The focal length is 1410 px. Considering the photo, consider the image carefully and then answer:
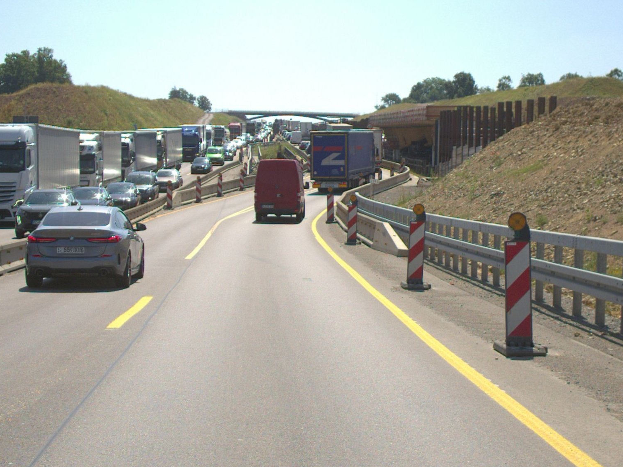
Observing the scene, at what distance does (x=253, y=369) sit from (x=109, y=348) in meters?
2.24

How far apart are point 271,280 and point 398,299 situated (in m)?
4.80

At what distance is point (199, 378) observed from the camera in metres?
12.8

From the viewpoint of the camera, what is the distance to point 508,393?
1209 centimetres

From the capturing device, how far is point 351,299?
22.9 m

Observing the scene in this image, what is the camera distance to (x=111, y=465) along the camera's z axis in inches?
333

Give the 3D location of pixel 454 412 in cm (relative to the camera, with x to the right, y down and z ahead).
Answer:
(110, 137, 1096)

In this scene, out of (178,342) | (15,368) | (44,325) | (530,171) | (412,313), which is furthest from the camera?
(530,171)

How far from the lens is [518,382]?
12.8m

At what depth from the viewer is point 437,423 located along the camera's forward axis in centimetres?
1040

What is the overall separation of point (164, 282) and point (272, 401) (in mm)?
14957

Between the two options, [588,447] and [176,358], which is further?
[176,358]

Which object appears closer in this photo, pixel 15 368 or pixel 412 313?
pixel 15 368

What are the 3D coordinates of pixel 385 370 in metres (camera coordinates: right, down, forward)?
(0.71, 1.31, 13.57)

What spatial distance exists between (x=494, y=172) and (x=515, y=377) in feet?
166

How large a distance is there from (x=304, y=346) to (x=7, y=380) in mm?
4024

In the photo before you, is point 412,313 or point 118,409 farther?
point 412,313

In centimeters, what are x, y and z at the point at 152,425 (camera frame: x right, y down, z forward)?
(-113, 135, 998)

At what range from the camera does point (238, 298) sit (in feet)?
74.5

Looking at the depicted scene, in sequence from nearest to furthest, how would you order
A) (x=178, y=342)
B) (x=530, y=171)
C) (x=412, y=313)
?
1. (x=178, y=342)
2. (x=412, y=313)
3. (x=530, y=171)

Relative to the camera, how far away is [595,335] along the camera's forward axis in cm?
1789

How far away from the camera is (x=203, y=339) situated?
639 inches

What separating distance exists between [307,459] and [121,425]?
177cm
